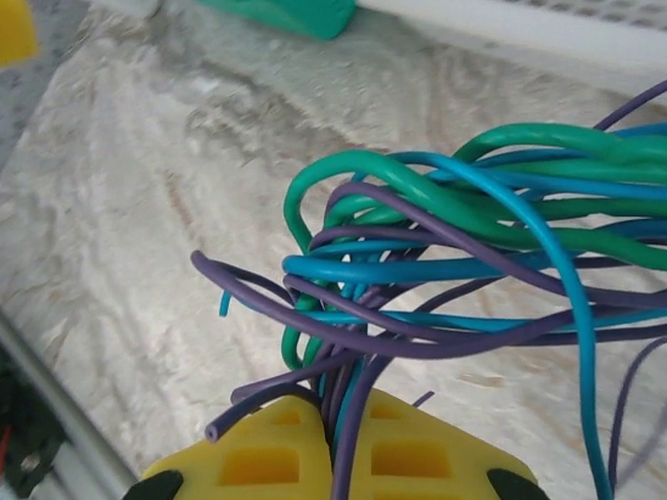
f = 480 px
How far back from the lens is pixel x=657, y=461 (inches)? 8.6 in
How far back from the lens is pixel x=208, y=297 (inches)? 14.7 in
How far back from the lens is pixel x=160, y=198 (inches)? 17.1 in
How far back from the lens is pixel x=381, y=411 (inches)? 3.2 in
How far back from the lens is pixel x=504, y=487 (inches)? 2.3 in
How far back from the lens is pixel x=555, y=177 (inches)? 3.2 in
